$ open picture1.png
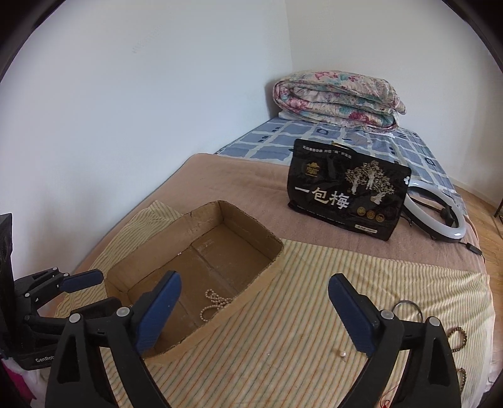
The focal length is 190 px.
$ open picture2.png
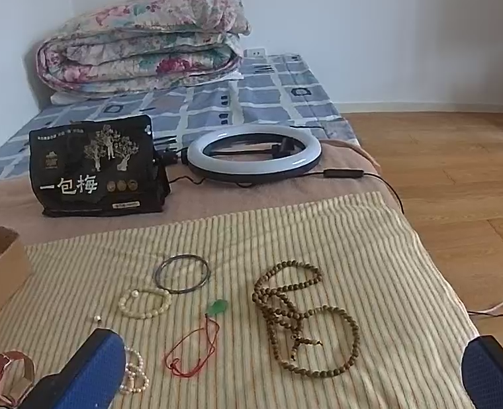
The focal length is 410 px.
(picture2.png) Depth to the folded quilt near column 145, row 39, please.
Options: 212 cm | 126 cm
126 cm
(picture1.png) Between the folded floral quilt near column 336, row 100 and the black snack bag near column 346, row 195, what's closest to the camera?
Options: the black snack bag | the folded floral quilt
the black snack bag
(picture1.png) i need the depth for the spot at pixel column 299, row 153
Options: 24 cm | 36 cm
36 cm
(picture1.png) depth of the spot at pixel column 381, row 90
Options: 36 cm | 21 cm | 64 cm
64 cm
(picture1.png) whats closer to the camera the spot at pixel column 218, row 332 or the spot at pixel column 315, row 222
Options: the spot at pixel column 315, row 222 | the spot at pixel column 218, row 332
the spot at pixel column 218, row 332
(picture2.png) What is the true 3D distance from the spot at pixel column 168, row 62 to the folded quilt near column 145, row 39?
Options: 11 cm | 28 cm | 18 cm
11 cm
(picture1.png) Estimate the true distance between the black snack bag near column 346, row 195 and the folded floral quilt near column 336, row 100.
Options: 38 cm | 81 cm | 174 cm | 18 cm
81 cm
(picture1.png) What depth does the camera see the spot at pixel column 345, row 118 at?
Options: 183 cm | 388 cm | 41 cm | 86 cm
86 cm
